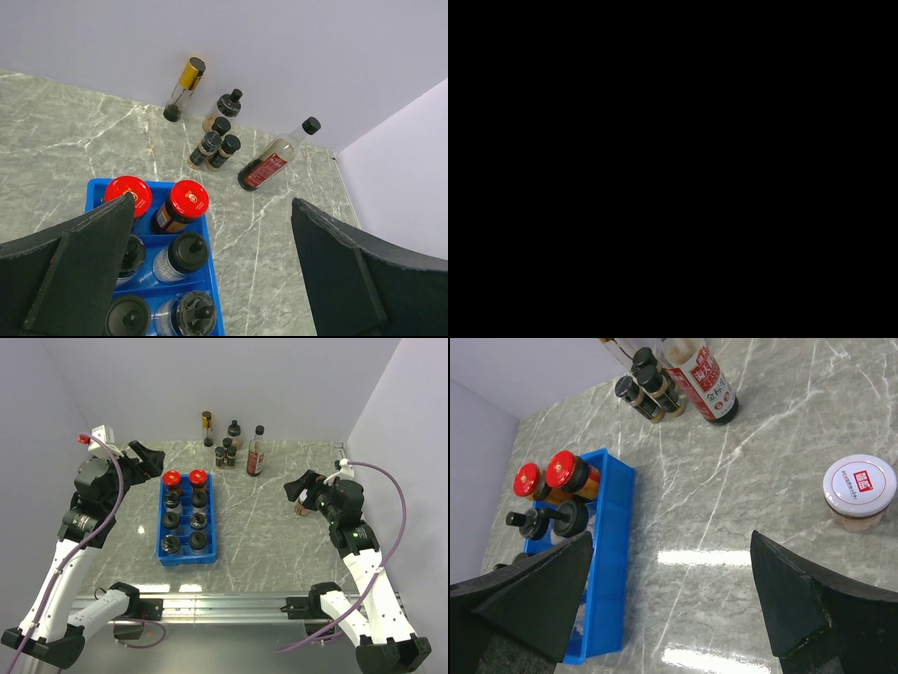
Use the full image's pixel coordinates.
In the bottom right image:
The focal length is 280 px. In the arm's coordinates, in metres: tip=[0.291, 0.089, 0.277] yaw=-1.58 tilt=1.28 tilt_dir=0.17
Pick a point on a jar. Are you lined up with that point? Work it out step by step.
Jar: at (859, 489)
Going straight down, the gripper lands at: (781, 578)
Error right in the image ~ 0.103 m
Error up in the image ~ 0.072 m
Image right, in the arm's axes = (cos(yaw), sin(yaw)) = (cos(-1.58), sin(-1.58)) = (-0.009, -1.000)
Image up, in the arm's axes = (-sin(yaw), cos(yaw)) = (1.000, -0.009)
Move = error right * image right + error up * image up = 0.103 * (-0.009, -1.000) + 0.072 * (1.000, -0.009) = (0.071, -0.104) m
Goal = tip + move = (0.291, 0.089) + (0.071, -0.104) = (0.362, -0.015) m
Distance to move = sqrt(0.071**2 + (-0.104)**2) = 0.126 m
Lined up (within 0.02 m)? 0.126 >= 0.02, so no
